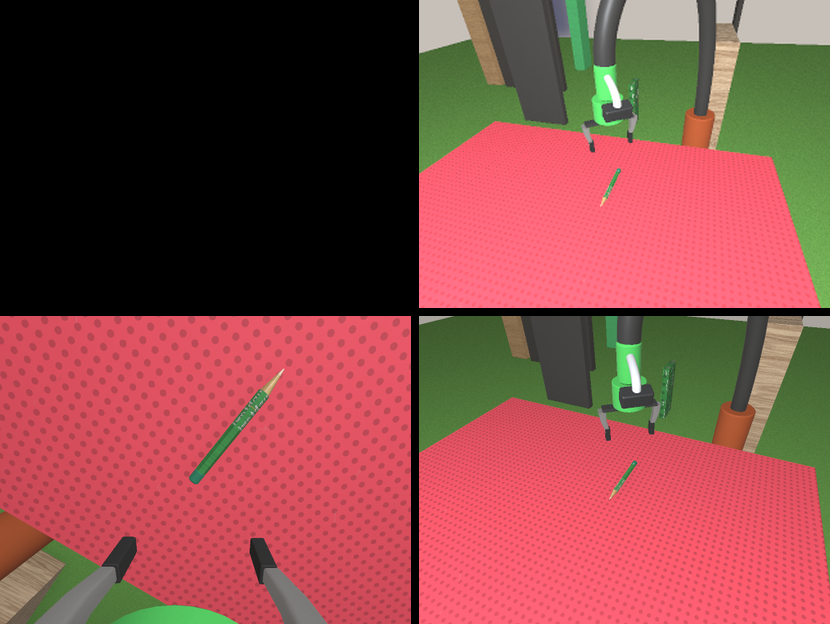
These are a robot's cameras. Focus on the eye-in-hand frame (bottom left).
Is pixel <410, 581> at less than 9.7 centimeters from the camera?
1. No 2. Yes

1

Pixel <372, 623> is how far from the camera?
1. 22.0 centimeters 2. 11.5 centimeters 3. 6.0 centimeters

1

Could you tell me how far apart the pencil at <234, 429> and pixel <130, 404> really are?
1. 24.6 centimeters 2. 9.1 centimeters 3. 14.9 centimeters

2

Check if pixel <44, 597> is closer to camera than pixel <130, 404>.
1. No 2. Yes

1

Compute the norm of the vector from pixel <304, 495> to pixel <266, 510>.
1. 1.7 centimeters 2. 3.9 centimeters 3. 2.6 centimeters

2

